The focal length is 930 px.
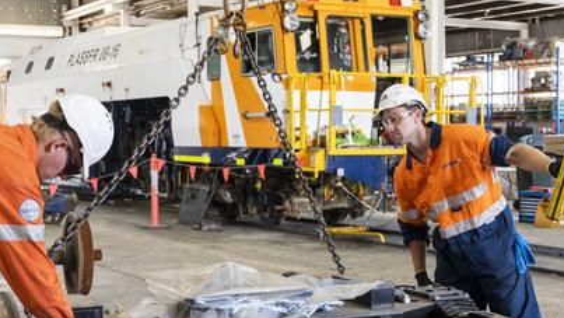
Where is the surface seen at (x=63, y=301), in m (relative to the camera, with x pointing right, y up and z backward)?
(-0.66, -0.43, -2.85)

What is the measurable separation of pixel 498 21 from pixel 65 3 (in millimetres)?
13736

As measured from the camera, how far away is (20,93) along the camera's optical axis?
19.6 meters

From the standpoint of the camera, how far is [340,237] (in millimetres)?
12031

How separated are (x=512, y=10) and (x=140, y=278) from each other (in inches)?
837

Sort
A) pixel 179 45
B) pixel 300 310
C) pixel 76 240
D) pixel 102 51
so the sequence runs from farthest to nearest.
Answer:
pixel 102 51 → pixel 179 45 → pixel 76 240 → pixel 300 310

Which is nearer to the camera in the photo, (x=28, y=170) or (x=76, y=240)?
(x=28, y=170)

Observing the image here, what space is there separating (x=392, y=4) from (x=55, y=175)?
9.41m

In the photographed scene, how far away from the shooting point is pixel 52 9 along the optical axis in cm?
2972

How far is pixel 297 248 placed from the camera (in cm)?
1103

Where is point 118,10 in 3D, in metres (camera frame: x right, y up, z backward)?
(-4.45, 4.03, -25.33)

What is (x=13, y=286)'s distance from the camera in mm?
2832

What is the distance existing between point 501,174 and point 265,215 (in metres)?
5.26

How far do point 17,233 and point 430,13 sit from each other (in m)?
10.2

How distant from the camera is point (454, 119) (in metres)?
21.0

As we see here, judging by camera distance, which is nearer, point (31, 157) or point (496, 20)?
point (31, 157)

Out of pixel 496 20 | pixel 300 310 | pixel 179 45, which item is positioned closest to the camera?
pixel 300 310

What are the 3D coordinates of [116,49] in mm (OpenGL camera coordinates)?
(-2793, 1847, -15779)

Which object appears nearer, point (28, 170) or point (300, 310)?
point (28, 170)

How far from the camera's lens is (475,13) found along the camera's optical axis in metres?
29.2

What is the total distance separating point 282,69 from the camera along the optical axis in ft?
37.1

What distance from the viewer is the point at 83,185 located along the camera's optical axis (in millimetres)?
17657

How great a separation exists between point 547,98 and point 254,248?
13.4 m
